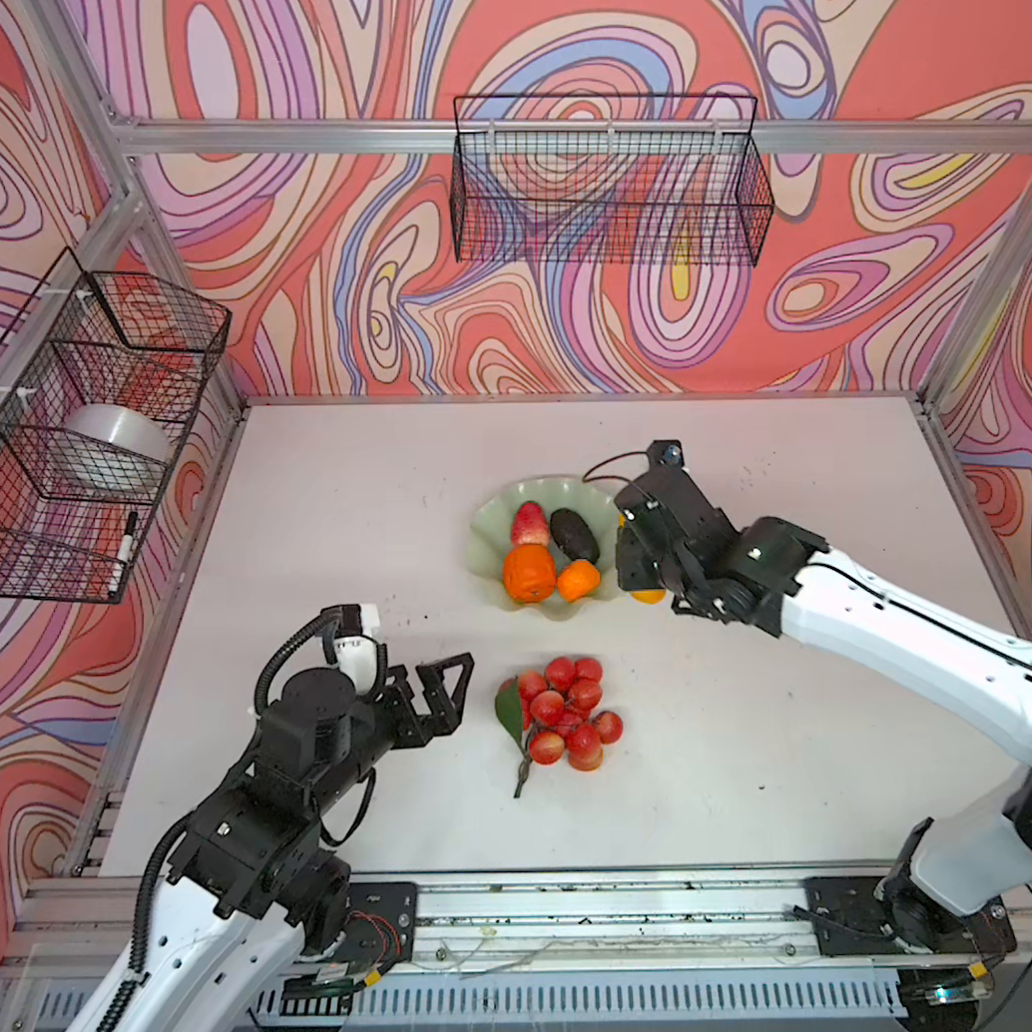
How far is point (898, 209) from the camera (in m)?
1.033
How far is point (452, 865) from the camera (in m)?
0.804
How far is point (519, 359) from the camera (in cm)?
123.1
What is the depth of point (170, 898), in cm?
51.1
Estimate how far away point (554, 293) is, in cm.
113.3
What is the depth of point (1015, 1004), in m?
0.692
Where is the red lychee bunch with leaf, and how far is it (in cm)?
(554, 714), 82.5 cm
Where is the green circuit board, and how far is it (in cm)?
(304, 993), 72.1 cm
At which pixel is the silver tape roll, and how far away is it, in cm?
(106, 435), 75.5 cm
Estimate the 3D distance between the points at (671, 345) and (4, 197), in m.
0.890
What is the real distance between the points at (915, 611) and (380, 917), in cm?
60.3
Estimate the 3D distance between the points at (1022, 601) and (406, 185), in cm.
104.4
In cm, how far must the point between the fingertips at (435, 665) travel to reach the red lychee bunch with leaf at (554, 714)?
15.3
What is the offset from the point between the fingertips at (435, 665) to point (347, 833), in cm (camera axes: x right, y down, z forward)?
-5.6, 11.3, -13.0
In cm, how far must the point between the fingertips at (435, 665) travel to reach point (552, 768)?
18.6
